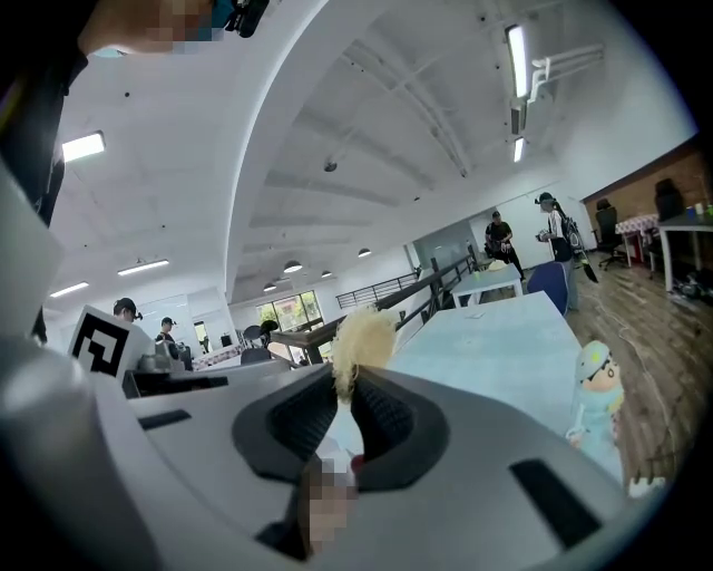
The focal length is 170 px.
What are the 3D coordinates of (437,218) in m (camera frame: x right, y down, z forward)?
(2.990, -2.236, 5.067)

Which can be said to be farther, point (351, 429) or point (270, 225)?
point (270, 225)

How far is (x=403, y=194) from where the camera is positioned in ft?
16.442

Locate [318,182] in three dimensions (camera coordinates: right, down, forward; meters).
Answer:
(-0.676, -2.267, 3.373)

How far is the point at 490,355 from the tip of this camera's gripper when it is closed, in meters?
0.683

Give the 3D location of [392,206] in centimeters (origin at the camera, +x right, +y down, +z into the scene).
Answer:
(159.1, -279.3, 563.8)

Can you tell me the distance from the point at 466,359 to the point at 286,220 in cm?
477.5

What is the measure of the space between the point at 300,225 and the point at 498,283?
4802mm

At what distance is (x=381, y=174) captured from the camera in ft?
12.149

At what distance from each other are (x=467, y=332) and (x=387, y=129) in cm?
338.2

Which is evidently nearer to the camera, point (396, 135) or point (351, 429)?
point (351, 429)

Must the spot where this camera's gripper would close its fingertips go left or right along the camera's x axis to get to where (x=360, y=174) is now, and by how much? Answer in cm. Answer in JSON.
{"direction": "right", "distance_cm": 28.5}

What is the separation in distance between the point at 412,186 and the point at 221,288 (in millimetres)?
6339

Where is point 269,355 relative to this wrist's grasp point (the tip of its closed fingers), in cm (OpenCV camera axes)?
(-45.3, 35.8, 77.5)

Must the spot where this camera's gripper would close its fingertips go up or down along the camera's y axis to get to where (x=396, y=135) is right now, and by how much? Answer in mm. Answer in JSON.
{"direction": "up", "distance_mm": 2849}

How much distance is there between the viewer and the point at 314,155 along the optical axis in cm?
258.5

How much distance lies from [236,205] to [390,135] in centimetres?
300.3

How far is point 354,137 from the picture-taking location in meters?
2.393

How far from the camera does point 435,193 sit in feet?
16.121

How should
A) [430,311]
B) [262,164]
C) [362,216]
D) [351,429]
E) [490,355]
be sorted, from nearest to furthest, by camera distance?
[351,429] < [490,355] < [262,164] < [430,311] < [362,216]

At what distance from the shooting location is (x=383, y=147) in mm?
2788

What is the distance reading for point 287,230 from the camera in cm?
465.2

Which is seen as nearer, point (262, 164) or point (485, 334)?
point (485, 334)

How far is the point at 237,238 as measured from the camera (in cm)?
172.8

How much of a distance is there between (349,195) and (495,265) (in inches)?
147.54

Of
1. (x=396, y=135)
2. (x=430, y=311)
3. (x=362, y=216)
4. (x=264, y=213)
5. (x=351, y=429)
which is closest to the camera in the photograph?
(x=351, y=429)

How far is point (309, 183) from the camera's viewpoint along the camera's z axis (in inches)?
130.11
